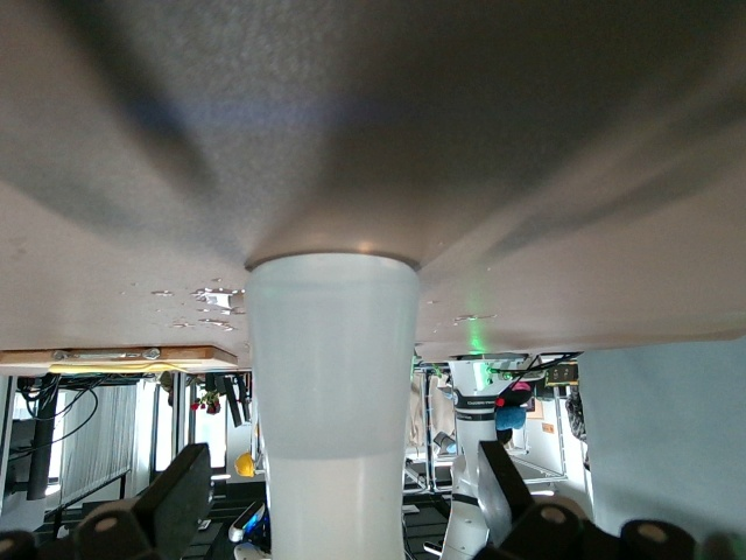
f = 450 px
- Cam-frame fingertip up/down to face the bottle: Up
